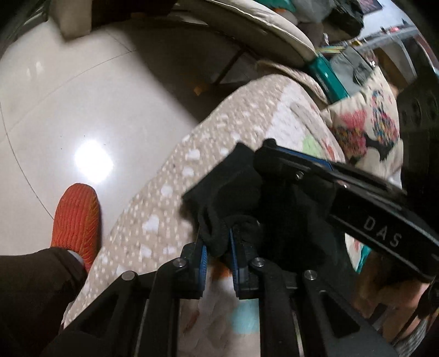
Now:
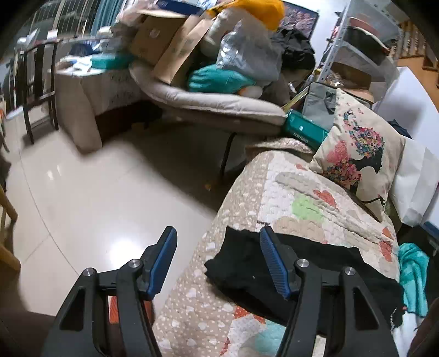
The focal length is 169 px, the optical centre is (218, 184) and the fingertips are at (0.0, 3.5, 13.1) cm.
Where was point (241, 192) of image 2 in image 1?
[247, 101]
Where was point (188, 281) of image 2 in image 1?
[149, 202]
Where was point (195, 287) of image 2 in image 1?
[158, 214]
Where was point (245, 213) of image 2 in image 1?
[249, 126]
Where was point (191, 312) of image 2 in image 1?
[147, 259]
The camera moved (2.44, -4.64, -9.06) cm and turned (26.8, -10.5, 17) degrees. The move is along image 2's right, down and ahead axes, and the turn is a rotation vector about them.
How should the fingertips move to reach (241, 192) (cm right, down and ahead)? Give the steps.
Same point in image 1: (247, 101)
Lens distortion: significant, but it mostly cancels in the depth
Corrected for the turn = (247, 101) rotated by (-26.8, 10.5, -17) degrees = (262, 175)
Parallax in x = 262 − 241 = 21 px
Pixels from centre = 262 − 218 = 44 px
Depth = (focal length × move right − pixels from centre × move ahead) / parallax = (169 × 2.44 − 44 × (-9.06)) / 21 = (412.36 − (-398.64)) / 21 = 811 / 21 = 38.6 cm
Right of the camera = (x − centre x) × depth / focal length = (241 − 218) × 38.6 / 169 = 5.3 cm
Down from the camera = (y − centre y) × depth / focal length = (192 − 184) × 38.6 / 169 = 1.8 cm
Offset = (right, down, depth) − fingertips = (5.3, 1.8, 38.6) − (0.0, 3.5, 13.1) = (5.3, -1.7, 25.5) cm
Between the fingers? no
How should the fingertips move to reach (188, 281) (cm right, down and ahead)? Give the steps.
Same point in image 1: (149, 202)
Lens distortion: too large to triangulate
Depth by eye ≈ 22.8 cm
Right of the camera ≈ -4.7 cm
Down from the camera ≈ 14.9 cm
Offset = (right, down, depth) − fingertips = (-4.7, 14.9, 22.8) − (0.0, 3.5, 13.1) = (-4.7, 11.4, 9.7) cm
Between the fingers? no
